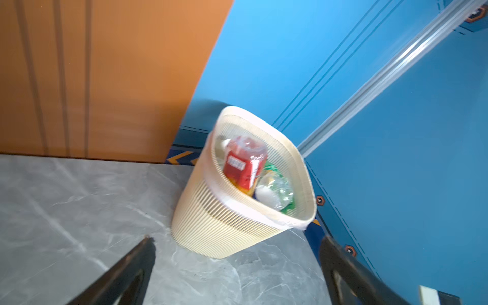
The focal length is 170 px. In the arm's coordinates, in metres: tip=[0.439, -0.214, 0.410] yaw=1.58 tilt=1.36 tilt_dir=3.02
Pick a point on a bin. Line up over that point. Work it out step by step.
Bin: at (221, 221)
Spot straight below the gripper: below the picture
Offset right in the picture ~ 0.085 m
Offset up in the picture ~ 0.122 m
Picture right, in the arm's axes = (cos(yaw), sin(yaw)) = (cos(1.58), sin(1.58)) = (-0.009, 1.000)
Picture up, in the arm's axes = (-sin(yaw), cos(yaw)) = (-1.000, -0.009)
Move = offset right * picture right + offset up * picture up = 0.085 * (-0.009, 1.000) + 0.122 * (-1.000, -0.009) = (-0.123, 0.084) m
New position = tip + move = (0.439, -0.214) + (-0.123, 0.084) = (0.316, -0.130) m
Distance to move = sqrt((-0.123)**2 + 0.084**2) = 0.149 m
Lined up already (within 0.02 m)? 0.149 >= 0.02, so no
